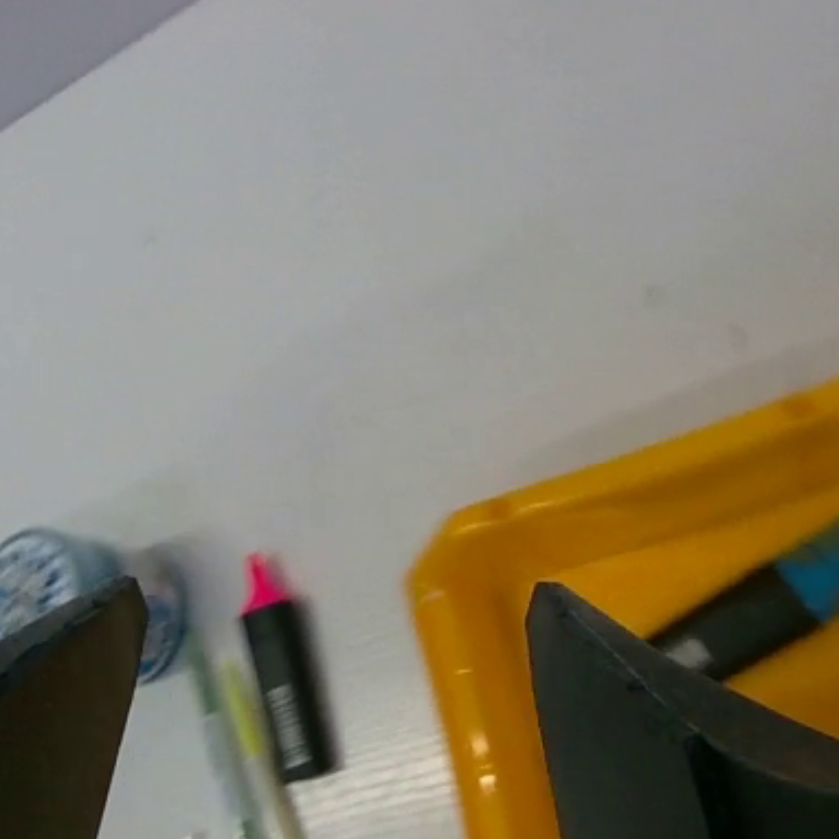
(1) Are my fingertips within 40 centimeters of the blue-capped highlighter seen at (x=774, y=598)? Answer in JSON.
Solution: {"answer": true}
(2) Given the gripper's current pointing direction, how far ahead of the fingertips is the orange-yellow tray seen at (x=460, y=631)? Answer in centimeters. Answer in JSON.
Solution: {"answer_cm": 7.4}
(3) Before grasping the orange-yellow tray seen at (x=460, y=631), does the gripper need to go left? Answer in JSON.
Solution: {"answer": false}
